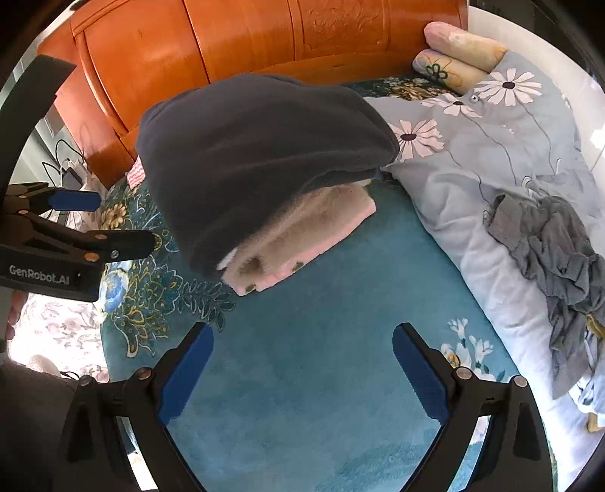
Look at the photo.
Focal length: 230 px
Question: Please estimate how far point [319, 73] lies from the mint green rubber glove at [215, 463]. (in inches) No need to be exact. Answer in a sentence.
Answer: This photo doesn't show any mint green rubber glove.

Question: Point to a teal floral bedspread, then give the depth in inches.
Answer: [321, 379], 10 inches

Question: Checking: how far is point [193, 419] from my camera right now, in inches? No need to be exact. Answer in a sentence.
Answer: From the viewpoint of this photo, point [193, 419] is 9 inches away.

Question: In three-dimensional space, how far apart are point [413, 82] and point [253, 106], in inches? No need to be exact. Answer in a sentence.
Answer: The estimated distance from point [253, 106] to point [413, 82] is 32 inches.

